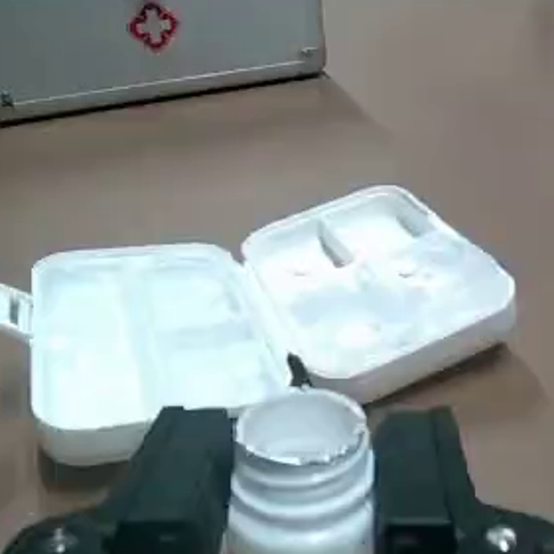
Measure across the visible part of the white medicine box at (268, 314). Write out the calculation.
Actual size ≈ 15.3 cm
Edges: (29, 370), (496, 262)
Size in pixels = √((496 − 29)² + (370 − 262)²) = 479 px
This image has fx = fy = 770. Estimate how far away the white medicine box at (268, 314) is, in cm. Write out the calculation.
Distance = focal length × actual size ÷ size in pixels = 770 × 15.3 ÷ 479 = 24.6 cm
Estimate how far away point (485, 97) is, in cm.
51.5
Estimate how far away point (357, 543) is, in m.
0.13
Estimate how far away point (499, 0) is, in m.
0.81
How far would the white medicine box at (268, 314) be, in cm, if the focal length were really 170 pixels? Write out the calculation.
Distance = focal length × actual size ÷ size in pixels = 170 × 15.3 ÷ 479 = 5.4 cm
